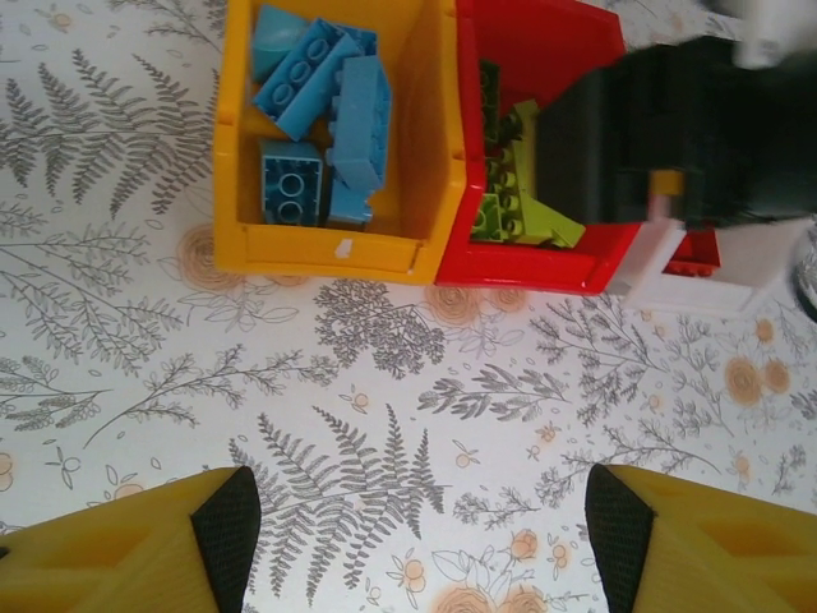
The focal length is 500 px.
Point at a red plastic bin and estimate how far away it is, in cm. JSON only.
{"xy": [543, 44], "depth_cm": 33.6}
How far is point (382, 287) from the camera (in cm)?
31.1
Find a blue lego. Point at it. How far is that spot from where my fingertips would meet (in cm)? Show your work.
Where the fingertips would meet: pixel (422, 489), depth ≈ 9.4 cm
Blue lego: pixel (299, 88), depth ≈ 28.5 cm
Ahead = object depth − fingertip depth = 28.5 − 9.4 = 19.1 cm
Right of the fingertips ≈ -6.7 cm
Down from the fingertips ≈ -16.0 cm
Straight-line distance = √(ahead² + right² + down²) = √(19.1² + (-6.7)² + (-16.0)²) = 25.8 cm
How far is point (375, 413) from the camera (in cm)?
29.3
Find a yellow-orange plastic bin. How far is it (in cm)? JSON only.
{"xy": [401, 248], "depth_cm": 27.3}
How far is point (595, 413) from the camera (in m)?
0.344
